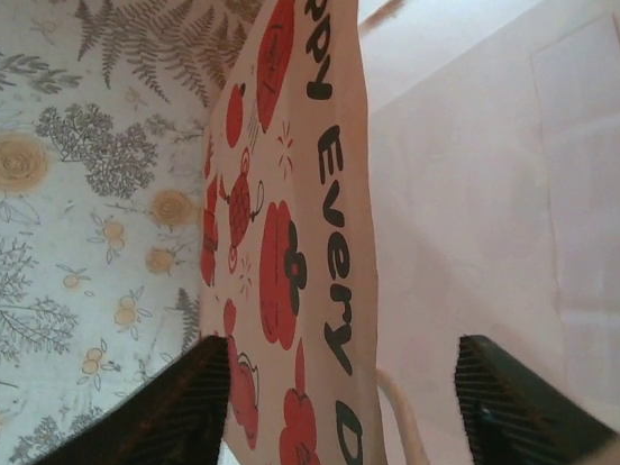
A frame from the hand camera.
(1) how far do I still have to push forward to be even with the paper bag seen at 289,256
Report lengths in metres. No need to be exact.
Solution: 0.06 m
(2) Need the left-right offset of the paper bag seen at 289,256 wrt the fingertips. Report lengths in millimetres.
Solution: 19 mm left
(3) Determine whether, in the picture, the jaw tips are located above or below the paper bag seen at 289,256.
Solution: below
